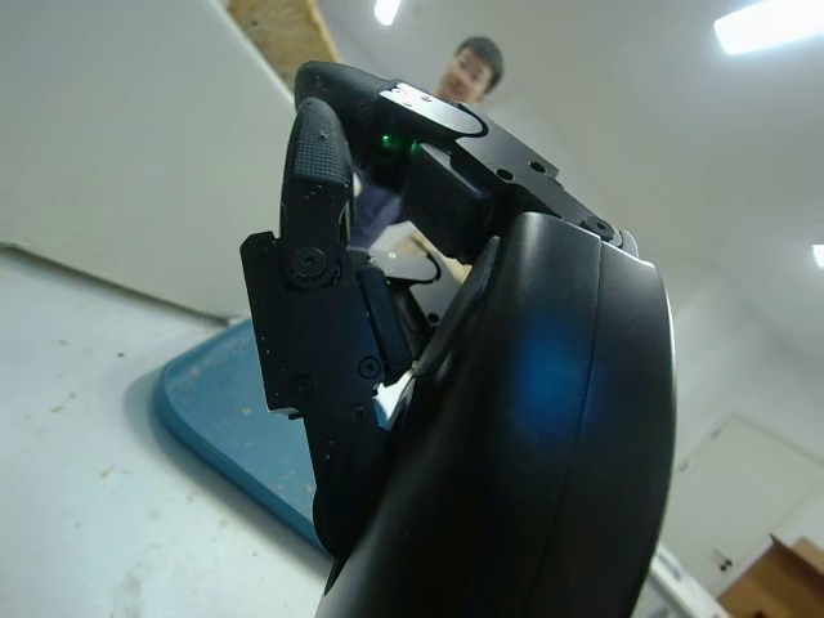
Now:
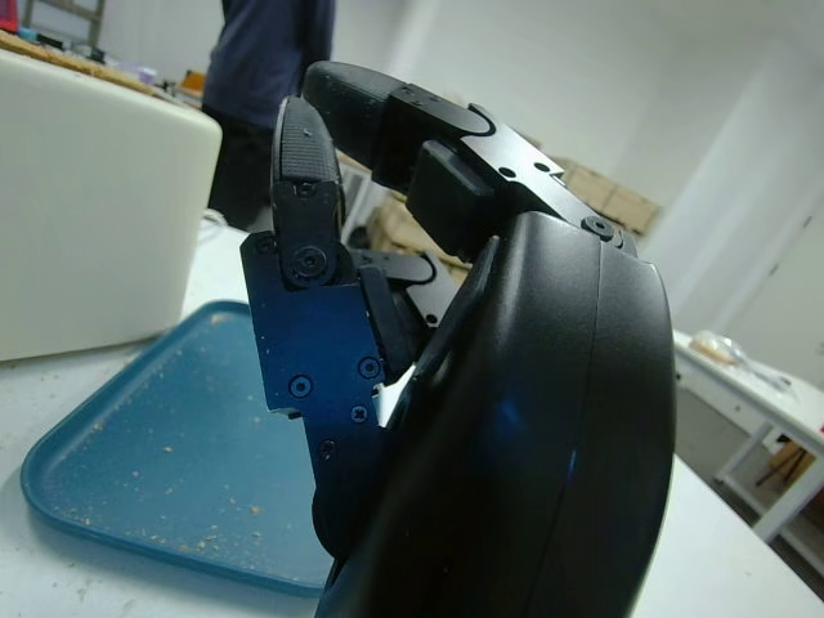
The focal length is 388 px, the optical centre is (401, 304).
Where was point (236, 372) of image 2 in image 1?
hidden
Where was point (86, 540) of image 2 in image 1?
[191, 457]
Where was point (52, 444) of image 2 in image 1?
[174, 369]
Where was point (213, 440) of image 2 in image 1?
[273, 420]
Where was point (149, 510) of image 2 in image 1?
[235, 453]
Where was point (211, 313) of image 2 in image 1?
hidden
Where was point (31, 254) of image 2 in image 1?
[208, 217]
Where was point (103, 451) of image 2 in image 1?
[200, 392]
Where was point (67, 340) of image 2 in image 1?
[179, 293]
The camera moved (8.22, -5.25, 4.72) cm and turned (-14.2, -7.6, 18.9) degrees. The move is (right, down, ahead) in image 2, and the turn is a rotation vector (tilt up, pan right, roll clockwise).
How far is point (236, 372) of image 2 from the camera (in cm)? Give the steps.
Same point in image 1: hidden, so can't triangulate
Estimated depth ≈ 29.3 cm
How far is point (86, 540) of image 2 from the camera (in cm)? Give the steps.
Same point in image 1: (191, 457)
Lens distortion: small
Corrected for the turn = (191, 457) rotated by (14.2, 7.6, -18.9) degrees = (303, 394)
Parallax in x = 303 - 86 = 217 px
Pixels from centre = 303 - 401 = -98 px
Depth = (focal length × move right - pixels from centre × move ahead) / parallax = (388 × 8.22 - (-98) × 4.72) / 217 = (3189.36 - (-462.56)) / 217 = 3651.92 / 217 = 16.8 cm
